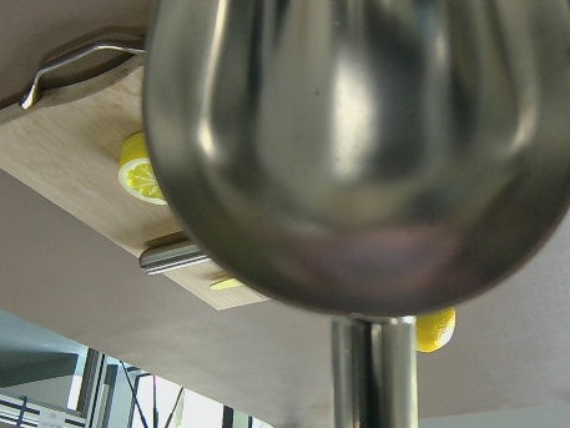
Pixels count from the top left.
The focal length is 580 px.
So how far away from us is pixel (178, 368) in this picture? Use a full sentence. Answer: Pixel (178, 368) lies at roughly 89.7 cm from the camera.
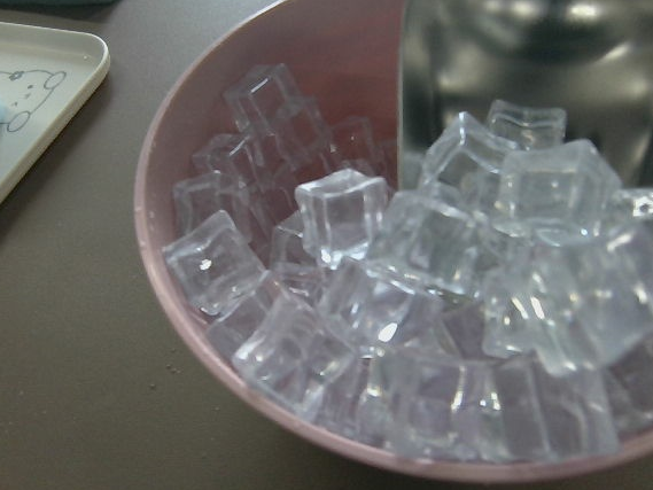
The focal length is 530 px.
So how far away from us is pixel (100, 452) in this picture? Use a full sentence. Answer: Pixel (100, 452) lies at roughly 21.8 cm from the camera.
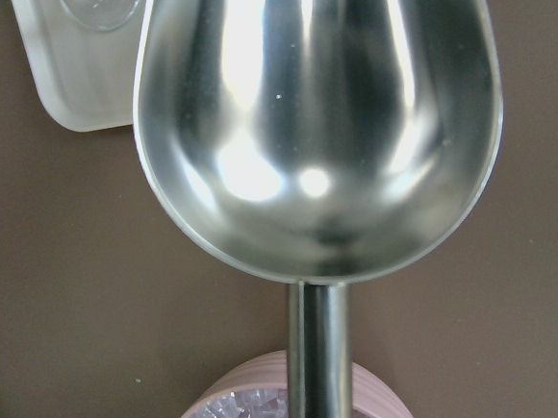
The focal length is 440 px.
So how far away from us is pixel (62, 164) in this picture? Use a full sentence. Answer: Pixel (62, 164) lies at roughly 38.2 cm from the camera.
